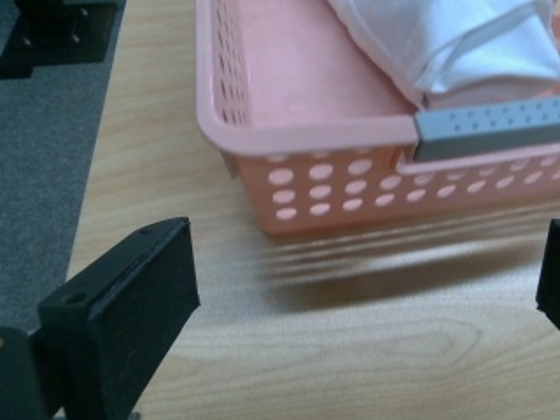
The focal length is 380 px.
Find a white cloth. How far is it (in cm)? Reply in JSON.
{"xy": [464, 51], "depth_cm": 17.2}
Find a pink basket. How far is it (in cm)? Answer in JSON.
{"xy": [310, 90], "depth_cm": 23.9}
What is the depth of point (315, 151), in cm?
11.2
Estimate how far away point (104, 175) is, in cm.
20.7
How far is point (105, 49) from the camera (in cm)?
117.3
